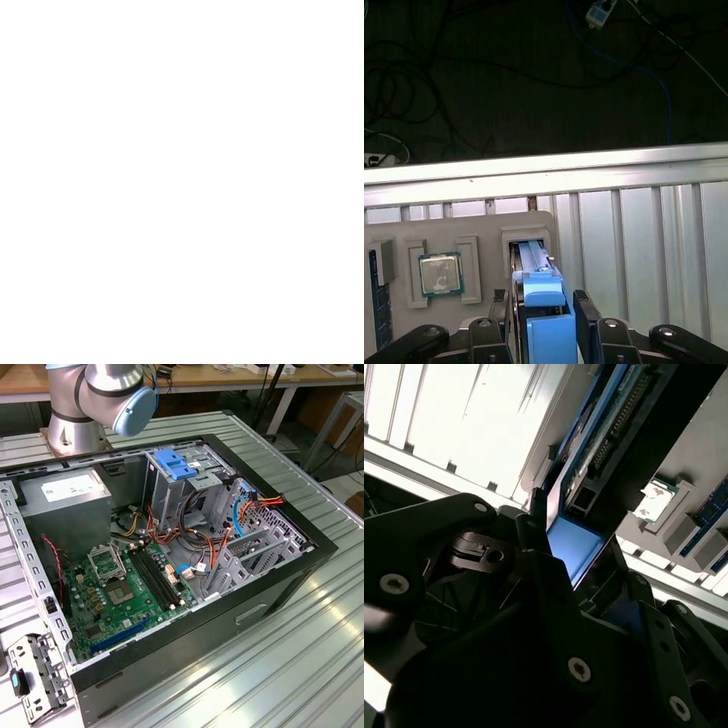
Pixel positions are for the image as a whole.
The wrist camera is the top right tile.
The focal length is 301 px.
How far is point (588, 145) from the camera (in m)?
1.12
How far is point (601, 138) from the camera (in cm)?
112.6
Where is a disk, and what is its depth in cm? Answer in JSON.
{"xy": [541, 291], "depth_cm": 13.2}
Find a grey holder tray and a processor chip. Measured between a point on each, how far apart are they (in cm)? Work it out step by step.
Grey holder tray: at (436, 236), depth ≈ 27.2 cm
Processor chip: at (441, 274), depth ≈ 26.1 cm
Offset across the image ≈ 3.2 cm
Depth offset = 27.2 - 26.1 = 1.1 cm
Total distance = sqrt(offset across the image^2 + depth offset^2) = sqrt(3.2^2 + 1.1^2) = 3.4 cm
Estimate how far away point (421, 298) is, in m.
0.26
